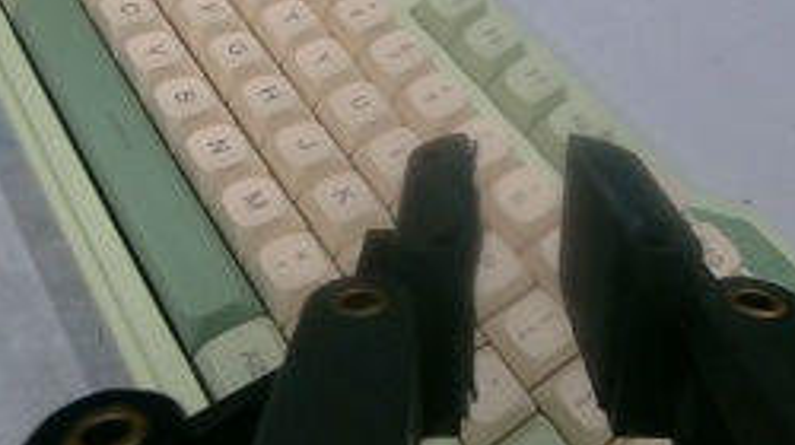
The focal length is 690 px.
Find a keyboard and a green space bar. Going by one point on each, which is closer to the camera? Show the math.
Keyboard: pixel (233, 27), depth ≈ 19.9 cm
Green space bar: pixel (195, 278), depth ≈ 15.0 cm
Depths: 15.0 < 19.9
Answer: green space bar
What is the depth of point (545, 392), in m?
0.149
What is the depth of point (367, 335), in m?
0.067
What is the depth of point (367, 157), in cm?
17.8
